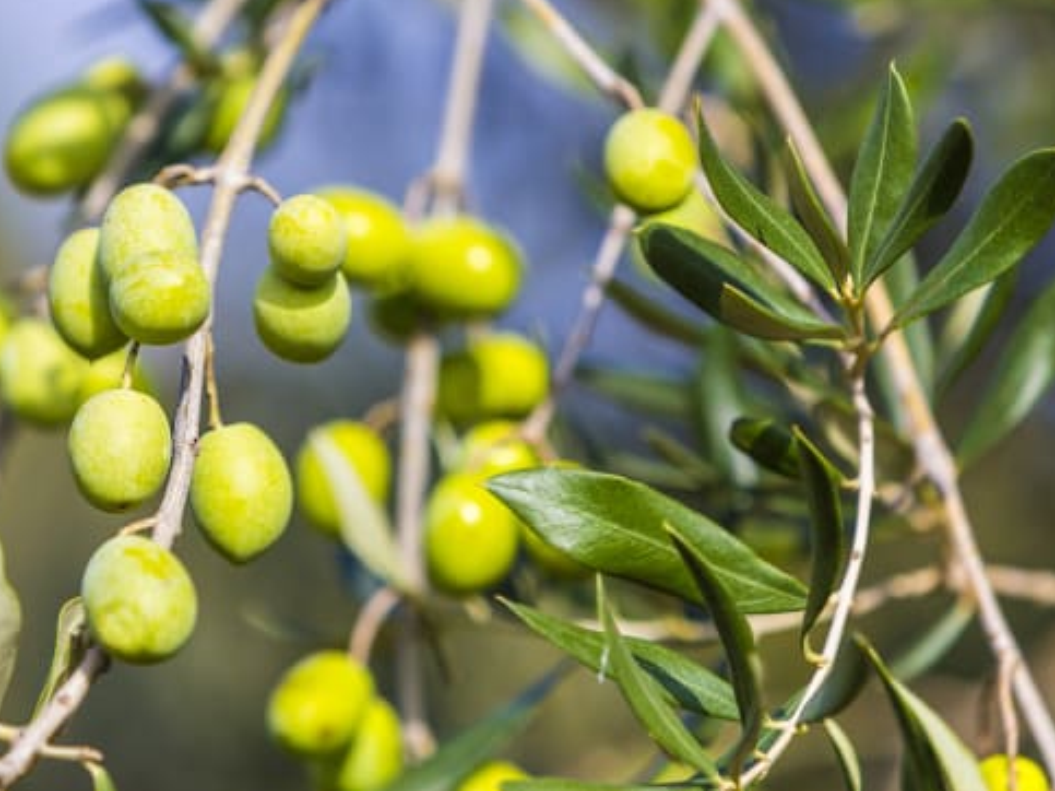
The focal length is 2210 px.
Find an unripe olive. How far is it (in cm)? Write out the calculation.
Location: (241, 490)
Opposite edges: (234, 424), (247, 560)
Size in the image = sqrt((247 - 234)**2 + (560 - 424)**2) = 137 px
True size ~ 2.0 cm
Distance = focal length * true size / size in the image = 2210 * 2.0 / 137 = 32.3 cm
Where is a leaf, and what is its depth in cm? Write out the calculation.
Location: (641, 536)
Opposite edges: (492, 479), (802, 597)
Size in the image = sqrt((802 - 492)**2 + (597 - 479)**2) = 332 px
True size ~ 5.2 cm
Distance = focal length * true size / size in the image = 2210 * 5.2 / 332 = 34.6 cm
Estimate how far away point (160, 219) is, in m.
0.328
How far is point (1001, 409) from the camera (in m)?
0.435
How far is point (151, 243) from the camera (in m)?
0.326
